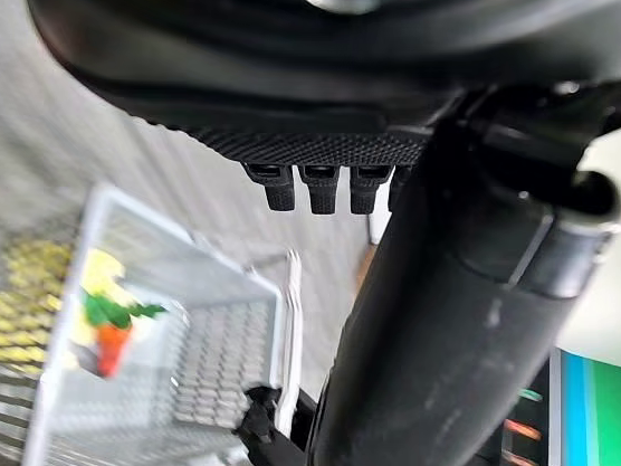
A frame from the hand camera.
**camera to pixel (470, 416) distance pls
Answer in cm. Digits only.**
6.2

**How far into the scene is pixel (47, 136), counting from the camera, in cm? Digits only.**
68.9

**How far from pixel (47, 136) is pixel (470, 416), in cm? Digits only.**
83.7

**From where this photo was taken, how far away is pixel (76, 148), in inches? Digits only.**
28.9

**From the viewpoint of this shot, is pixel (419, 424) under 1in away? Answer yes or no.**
No

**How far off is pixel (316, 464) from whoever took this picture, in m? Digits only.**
0.090

